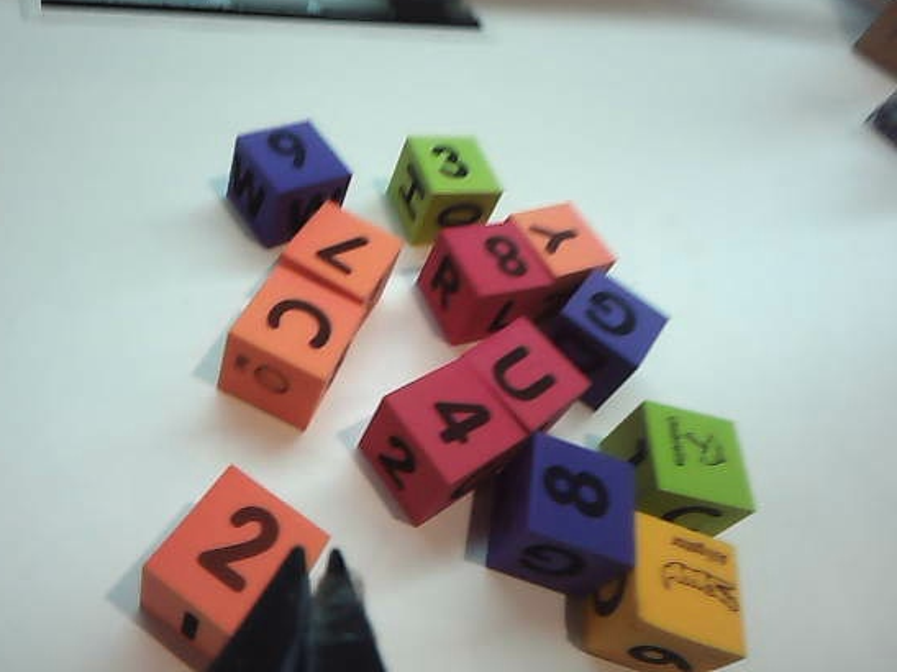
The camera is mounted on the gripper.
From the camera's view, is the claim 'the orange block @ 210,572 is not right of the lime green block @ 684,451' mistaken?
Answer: No.
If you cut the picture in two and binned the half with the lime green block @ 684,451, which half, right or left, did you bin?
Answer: Right.
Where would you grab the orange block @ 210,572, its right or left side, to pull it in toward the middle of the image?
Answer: Right.
